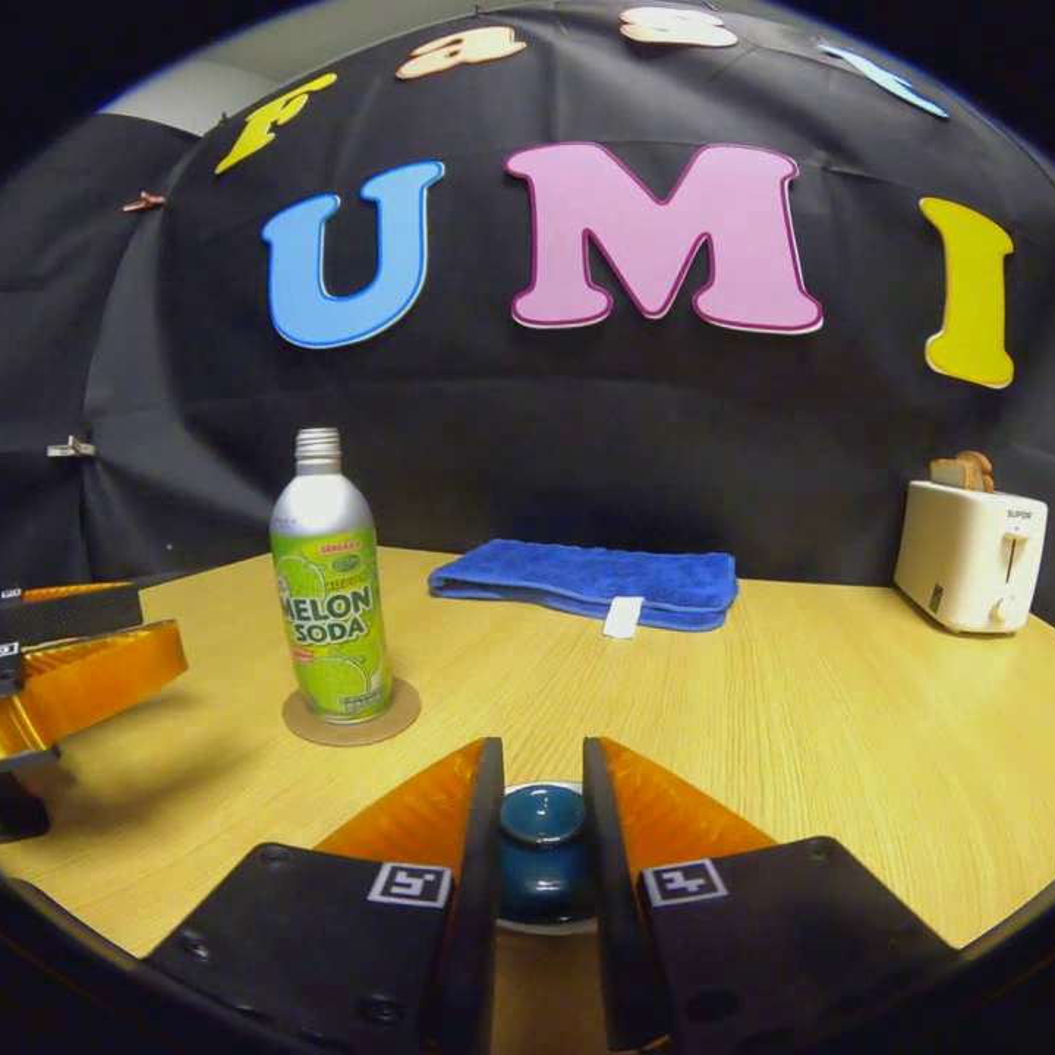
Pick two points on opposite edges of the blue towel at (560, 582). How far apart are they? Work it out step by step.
Physical size ~ 37.2 cm
Endpoints: (431, 574), (735, 593)
Size in pixels = sqrt((735 - 431)**2 + (593 - 574)**2) = 305 px
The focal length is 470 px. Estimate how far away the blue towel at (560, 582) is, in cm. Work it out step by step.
Distance from the camera = focal length * physical size / size in pixels = 470 * 37.2 / 305 = 57.3 cm
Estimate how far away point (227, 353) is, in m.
0.656
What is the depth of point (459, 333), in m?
0.569
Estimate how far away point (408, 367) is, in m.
0.610
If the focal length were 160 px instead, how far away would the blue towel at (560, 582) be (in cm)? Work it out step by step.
Distance from the camera = focal length * physical size / size in pixels = 160 * 37.2 / 305 = 19.5 cm
